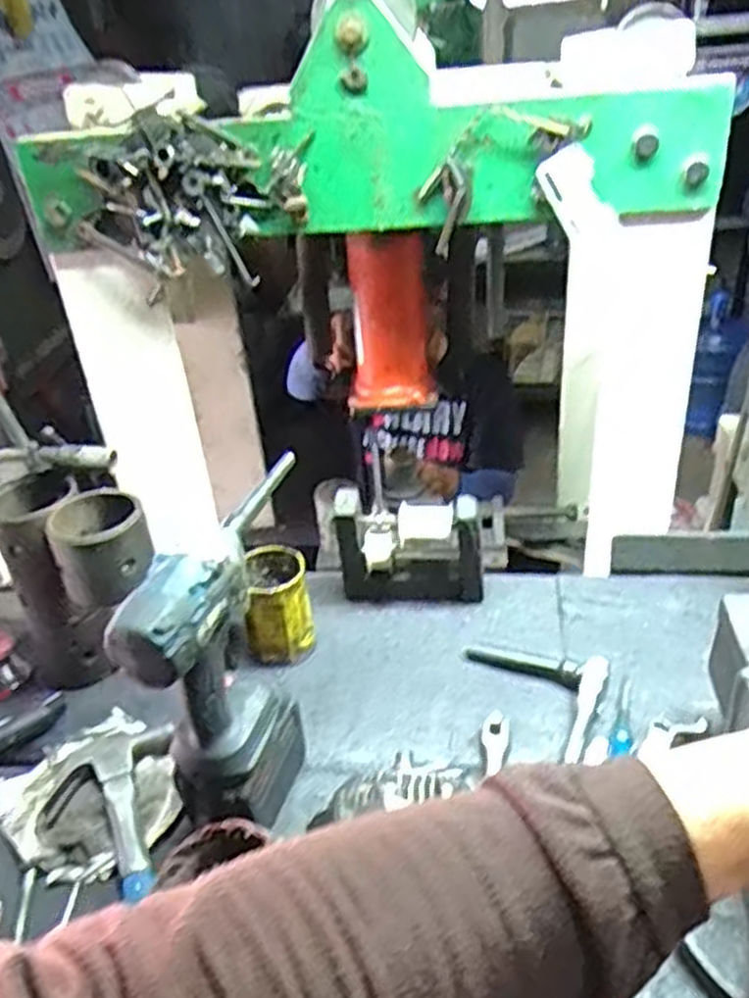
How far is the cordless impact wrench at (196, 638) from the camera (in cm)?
68.6
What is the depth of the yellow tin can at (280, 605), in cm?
87.3
